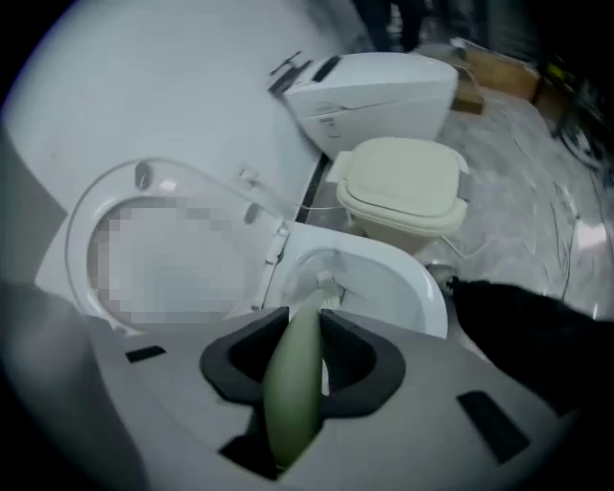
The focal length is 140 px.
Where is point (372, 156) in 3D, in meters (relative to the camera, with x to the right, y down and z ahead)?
(0.156, -0.198, 0.297)

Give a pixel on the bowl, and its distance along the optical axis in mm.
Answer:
[404,279], 230 mm

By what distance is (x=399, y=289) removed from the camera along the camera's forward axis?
277mm

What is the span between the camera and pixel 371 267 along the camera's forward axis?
12.63 inches

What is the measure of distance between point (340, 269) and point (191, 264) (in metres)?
0.366

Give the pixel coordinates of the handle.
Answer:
(294, 393)

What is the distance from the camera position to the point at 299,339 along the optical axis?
0.087 meters

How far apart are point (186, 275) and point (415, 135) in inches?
28.49

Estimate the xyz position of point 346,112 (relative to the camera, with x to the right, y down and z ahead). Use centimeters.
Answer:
(14.1, -44.7, 39.8)

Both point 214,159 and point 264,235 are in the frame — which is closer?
point 264,235

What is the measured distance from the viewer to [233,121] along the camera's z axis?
1.293ft

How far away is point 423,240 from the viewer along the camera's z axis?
285mm

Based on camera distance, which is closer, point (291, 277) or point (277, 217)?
point (277, 217)

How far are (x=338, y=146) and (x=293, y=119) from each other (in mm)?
258

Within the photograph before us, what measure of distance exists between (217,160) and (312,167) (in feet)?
1.725

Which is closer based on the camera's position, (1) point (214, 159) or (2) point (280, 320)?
(2) point (280, 320)

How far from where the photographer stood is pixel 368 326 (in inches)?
2.97

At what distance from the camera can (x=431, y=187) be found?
214 millimetres

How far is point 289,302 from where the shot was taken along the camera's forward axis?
38.7 centimetres
